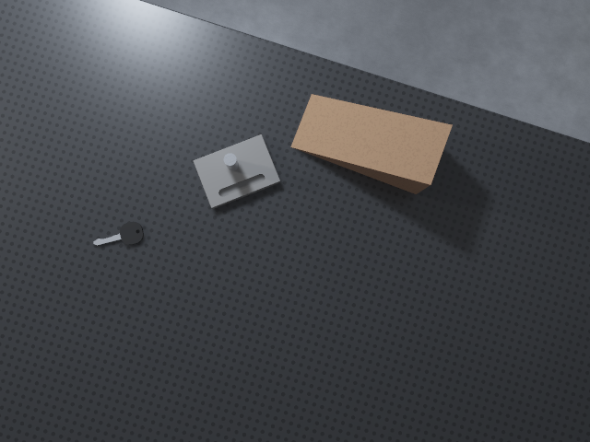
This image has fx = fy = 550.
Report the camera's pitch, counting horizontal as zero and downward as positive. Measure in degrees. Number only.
84
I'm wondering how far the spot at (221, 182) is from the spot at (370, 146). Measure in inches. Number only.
6.3
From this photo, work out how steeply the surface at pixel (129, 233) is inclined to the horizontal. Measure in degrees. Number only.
0
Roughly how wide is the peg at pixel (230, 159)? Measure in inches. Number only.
0.5
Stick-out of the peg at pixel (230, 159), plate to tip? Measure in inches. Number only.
1.1
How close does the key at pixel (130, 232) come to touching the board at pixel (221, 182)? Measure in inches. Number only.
3.0
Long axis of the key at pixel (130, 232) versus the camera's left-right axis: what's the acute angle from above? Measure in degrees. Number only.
15
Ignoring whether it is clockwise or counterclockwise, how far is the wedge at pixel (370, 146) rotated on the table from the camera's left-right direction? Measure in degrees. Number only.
21
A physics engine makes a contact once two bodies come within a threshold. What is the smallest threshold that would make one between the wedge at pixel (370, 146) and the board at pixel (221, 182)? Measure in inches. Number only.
1.0
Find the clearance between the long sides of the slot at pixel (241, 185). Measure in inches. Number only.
0.3
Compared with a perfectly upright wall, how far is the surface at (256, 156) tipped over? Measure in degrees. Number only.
90
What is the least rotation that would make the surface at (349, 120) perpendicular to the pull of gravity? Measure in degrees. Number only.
23
